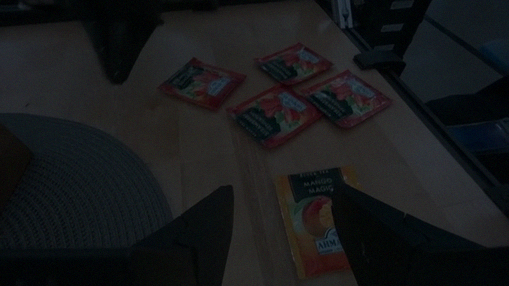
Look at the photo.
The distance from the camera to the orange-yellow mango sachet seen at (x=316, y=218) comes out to 7 inches.
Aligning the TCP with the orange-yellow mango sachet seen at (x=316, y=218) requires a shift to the right.
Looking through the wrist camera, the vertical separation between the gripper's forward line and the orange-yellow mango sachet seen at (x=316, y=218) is 2 inches down.
